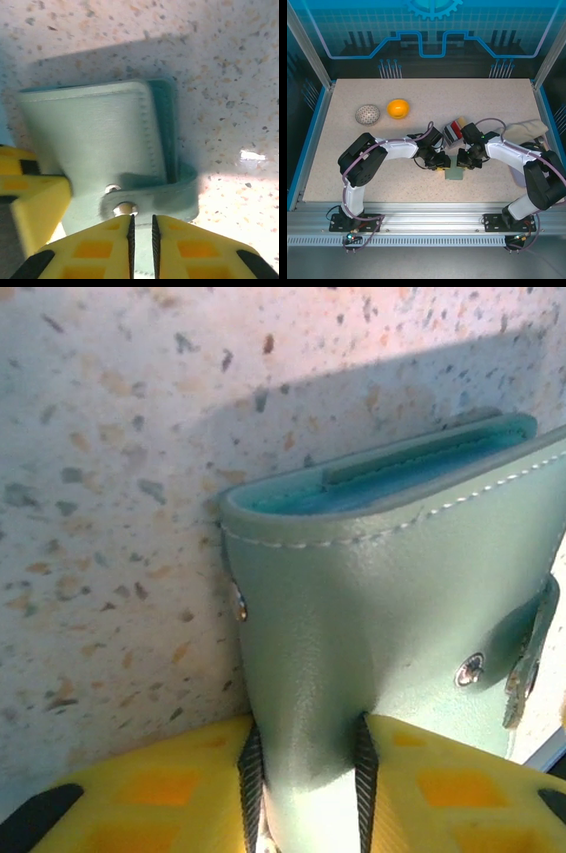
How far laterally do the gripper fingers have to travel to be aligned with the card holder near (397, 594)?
The side-to-side move that centers the gripper on the card holder near (397, 594) is 1.4 cm right.
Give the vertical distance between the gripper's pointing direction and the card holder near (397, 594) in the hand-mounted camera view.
In the tool frame, the up-or-down offset from the tool line to the card holder near (397, 594) is 3.6 cm up.
